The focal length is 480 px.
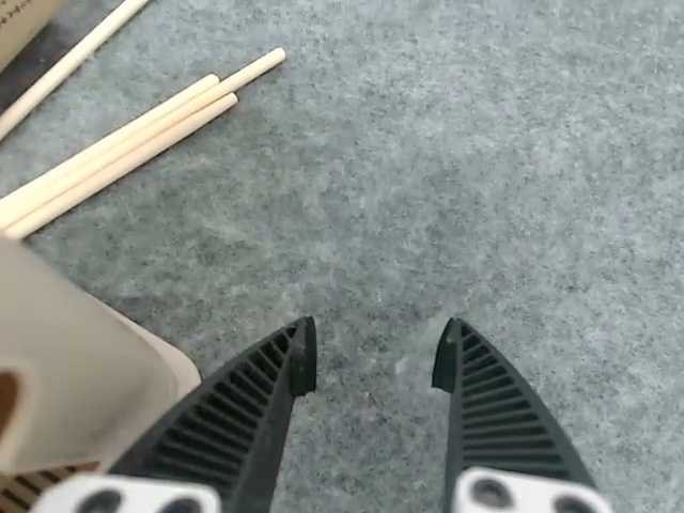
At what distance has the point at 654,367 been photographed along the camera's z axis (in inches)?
7.35

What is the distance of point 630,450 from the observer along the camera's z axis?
0.174 m

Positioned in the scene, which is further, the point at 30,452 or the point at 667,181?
the point at 667,181

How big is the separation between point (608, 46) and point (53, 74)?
253 millimetres

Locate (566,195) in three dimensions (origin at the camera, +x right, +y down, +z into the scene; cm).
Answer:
(9.8, -2.4, 20.8)

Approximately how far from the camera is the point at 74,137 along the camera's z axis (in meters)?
0.191

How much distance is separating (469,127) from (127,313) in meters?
0.158

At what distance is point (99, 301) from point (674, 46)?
0.291 m

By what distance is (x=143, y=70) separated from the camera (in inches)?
8.02

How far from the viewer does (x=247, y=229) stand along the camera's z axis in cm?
18.6

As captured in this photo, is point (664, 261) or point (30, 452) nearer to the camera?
point (30, 452)

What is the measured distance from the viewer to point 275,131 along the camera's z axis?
20.1 cm

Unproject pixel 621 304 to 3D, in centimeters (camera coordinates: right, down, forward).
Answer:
(11.3, 2.1, 19.4)

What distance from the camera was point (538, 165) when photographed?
21.1 centimetres

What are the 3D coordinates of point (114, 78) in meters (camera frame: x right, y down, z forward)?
(-0.092, -0.071, 0.201)

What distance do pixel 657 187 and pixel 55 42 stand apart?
26.6 centimetres

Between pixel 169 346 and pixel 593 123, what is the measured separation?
0.204 metres

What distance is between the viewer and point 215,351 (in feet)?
0.558

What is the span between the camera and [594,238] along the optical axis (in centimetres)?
20.3

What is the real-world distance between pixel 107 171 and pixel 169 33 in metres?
0.072
